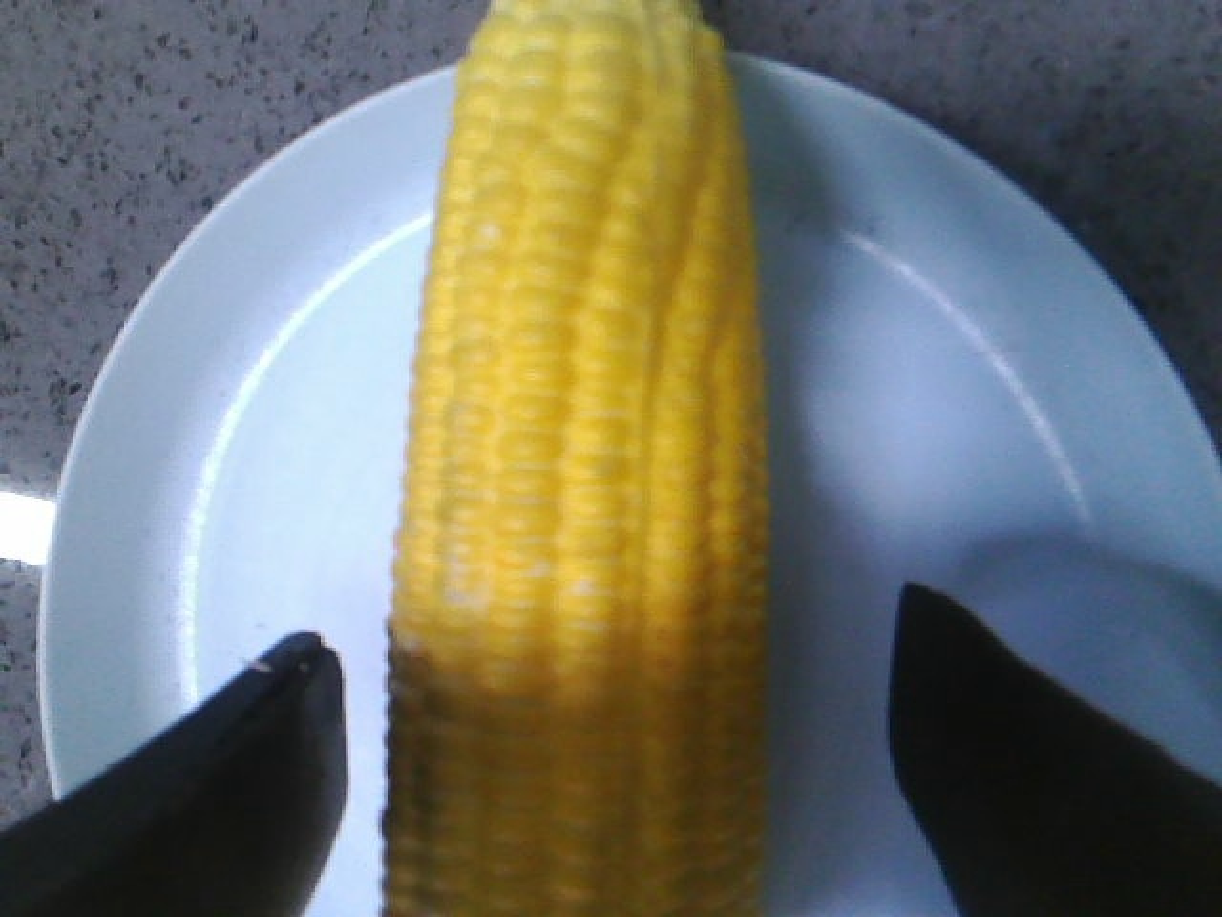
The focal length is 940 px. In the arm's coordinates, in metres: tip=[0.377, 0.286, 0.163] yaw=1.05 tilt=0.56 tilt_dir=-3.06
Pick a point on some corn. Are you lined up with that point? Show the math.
Corn: at (579, 616)
Going straight down, the gripper lands at: (629, 694)
Gap right in the picture: about 0.000 m
Gap up in the picture: about 0.012 m
Picture right, in the arm's axes = (cos(yaw), sin(yaw)) = (cos(1.05), sin(1.05)) = (0.498, 0.867)
Picture up, in the arm's axes = (-sin(yaw), cos(yaw)) = (-0.867, 0.498)
Move = gap right * picture right + gap up * picture up = 0.000 * (0.498, 0.867) + 0.012 * (-0.867, 0.498) = (-0.010, 0.006) m
New position = tip + move = (0.377, 0.286) + (-0.010, 0.006) = (0.367, 0.292) m
Length of the move = sqrt((-0.010)^2 + 0.006^2) = 0.012 m
Lined up (within 0.02 m)? 0.012 < 0.02, so yes
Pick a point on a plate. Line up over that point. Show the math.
Plate: at (974, 396)
Going straight down, the gripper lands at: (629, 694)
Gap right in the picture: about 0.043 m
Gap up in the picture: about 0.038 m
Picture right, in the arm's axes = (cos(yaw), sin(yaw)) = (cos(1.05), sin(1.05)) = (0.498, 0.867)
Picture up, in the arm's axes = (-sin(yaw), cos(yaw)) = (-0.867, 0.498)
Move = gap right * picture right + gap up * picture up = 0.043 * (0.498, 0.867) + 0.038 * (-0.867, 0.498) = (-0.012, 0.056) m
New position = tip + move = (0.377, 0.286) + (-0.012, 0.056) = (0.365, 0.342) m
Length of the move = sqrt((-0.012)^2 + 0.056^2) = 0.057 m
Lined up to begin with (within 0.02 m)? 0.057 >= 0.02, so no
